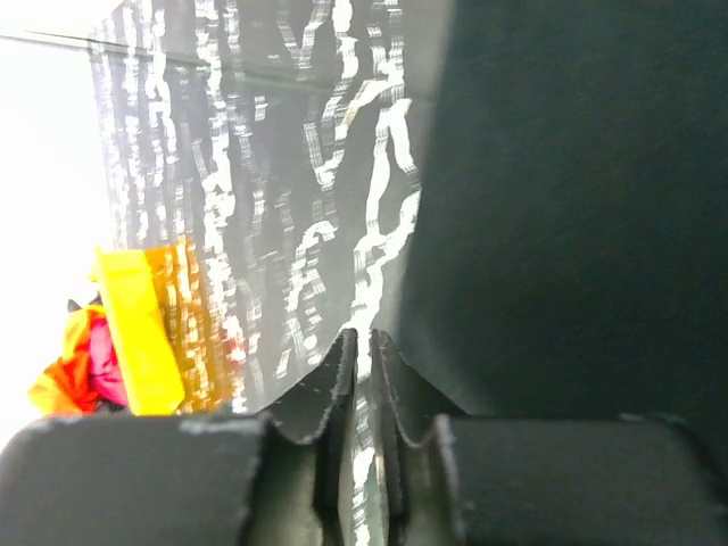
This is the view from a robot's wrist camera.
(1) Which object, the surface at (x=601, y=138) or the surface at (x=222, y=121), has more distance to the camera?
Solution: the surface at (x=222, y=121)
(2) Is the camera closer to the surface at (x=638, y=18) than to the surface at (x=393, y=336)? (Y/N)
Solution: Y
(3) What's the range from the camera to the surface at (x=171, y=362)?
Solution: 57.5 cm
